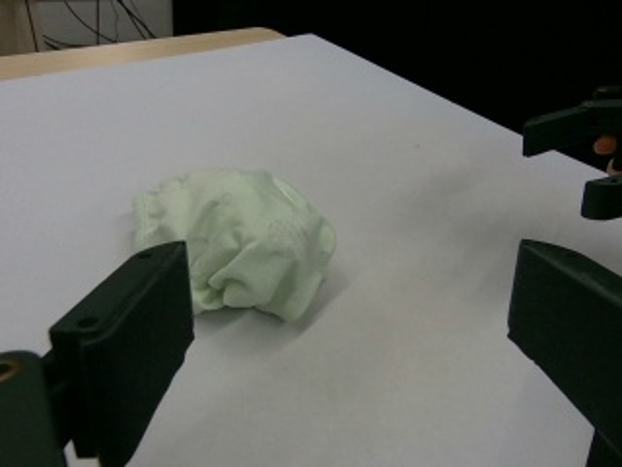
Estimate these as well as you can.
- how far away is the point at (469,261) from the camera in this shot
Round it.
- 13 in
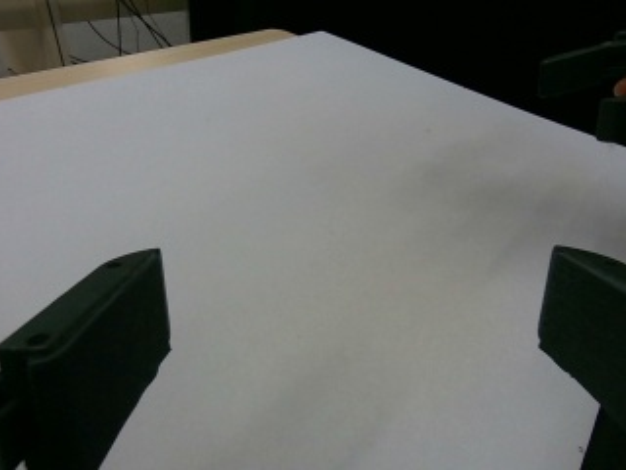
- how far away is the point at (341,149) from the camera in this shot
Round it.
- 16 in
